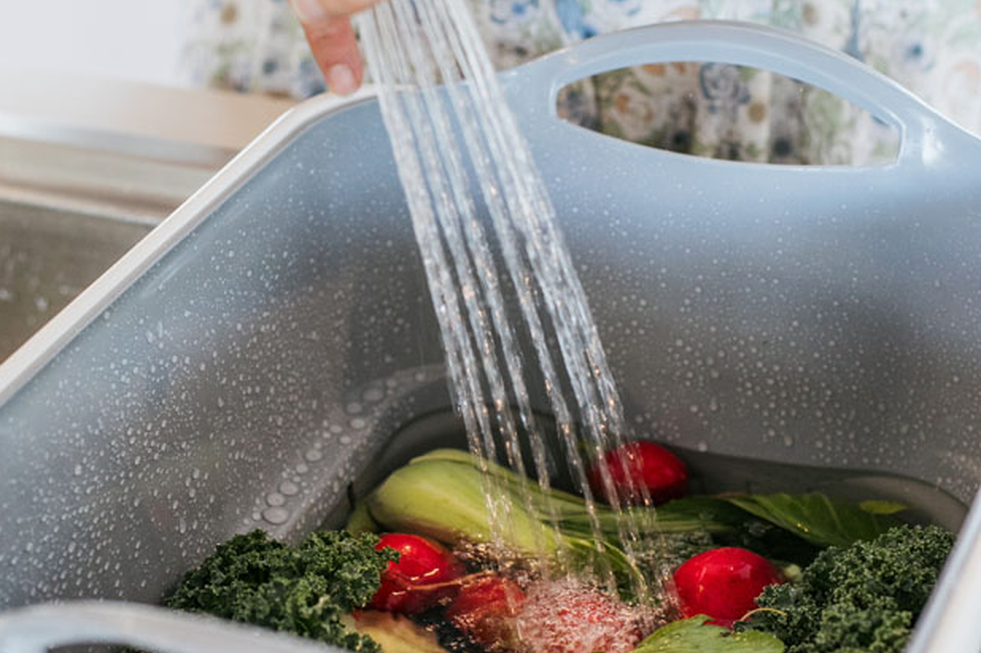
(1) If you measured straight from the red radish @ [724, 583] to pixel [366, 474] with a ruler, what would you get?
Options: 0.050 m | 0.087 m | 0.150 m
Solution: 0.150 m
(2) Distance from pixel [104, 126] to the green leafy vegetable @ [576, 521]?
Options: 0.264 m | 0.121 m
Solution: 0.264 m
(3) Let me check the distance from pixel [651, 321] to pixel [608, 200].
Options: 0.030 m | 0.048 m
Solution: 0.048 m
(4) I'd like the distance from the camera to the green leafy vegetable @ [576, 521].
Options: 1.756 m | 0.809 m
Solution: 0.809 m
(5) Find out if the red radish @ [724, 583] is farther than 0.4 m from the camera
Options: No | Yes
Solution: Yes
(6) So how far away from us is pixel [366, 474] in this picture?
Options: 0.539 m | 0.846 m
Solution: 0.846 m
